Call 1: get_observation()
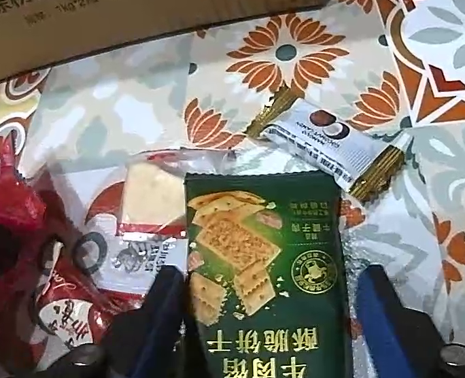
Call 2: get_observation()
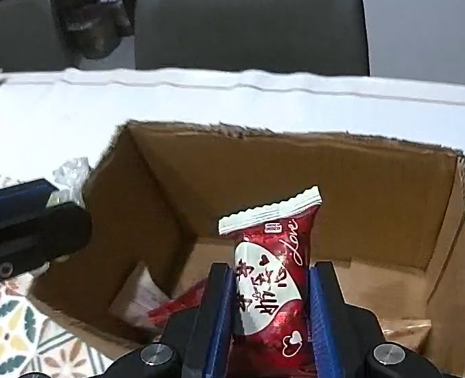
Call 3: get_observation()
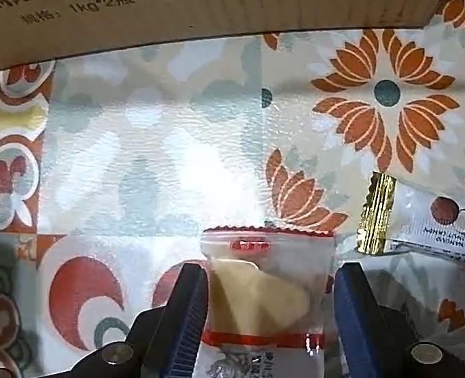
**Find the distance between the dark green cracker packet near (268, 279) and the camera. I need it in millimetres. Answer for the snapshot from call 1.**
120

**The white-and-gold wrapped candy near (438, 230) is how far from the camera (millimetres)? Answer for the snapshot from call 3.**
120

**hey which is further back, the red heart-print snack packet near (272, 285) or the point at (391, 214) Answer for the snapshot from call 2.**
point at (391, 214)

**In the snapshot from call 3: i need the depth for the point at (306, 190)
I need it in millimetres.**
141

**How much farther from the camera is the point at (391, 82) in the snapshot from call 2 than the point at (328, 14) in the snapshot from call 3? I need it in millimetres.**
362

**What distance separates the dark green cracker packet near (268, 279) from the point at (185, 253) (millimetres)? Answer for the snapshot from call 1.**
32

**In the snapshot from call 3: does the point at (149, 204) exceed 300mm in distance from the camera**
nope

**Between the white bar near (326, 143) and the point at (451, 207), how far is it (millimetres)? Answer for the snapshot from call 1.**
49

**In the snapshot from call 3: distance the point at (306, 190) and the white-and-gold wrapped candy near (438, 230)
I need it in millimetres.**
46

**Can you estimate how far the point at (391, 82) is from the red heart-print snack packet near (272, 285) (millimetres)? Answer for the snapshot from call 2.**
465

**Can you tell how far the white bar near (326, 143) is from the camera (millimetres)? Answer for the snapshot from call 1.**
141

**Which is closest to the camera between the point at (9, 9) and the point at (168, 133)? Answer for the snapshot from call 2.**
point at (168, 133)

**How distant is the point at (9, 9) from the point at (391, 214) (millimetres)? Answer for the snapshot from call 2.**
911

